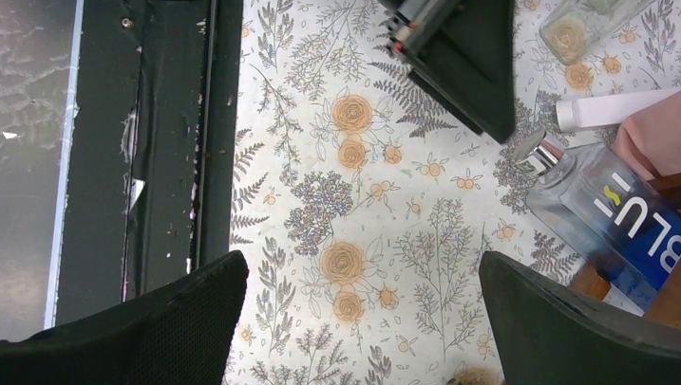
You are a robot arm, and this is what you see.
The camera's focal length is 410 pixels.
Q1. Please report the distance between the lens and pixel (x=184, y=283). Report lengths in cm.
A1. I'd estimate 11.2 centimetres.

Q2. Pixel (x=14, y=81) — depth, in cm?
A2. Pixel (x=14, y=81) sits about 42.1 centimetres away.

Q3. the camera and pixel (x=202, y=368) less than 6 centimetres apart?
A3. no

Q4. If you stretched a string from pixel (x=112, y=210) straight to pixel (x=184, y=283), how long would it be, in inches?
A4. approx 13.2 inches

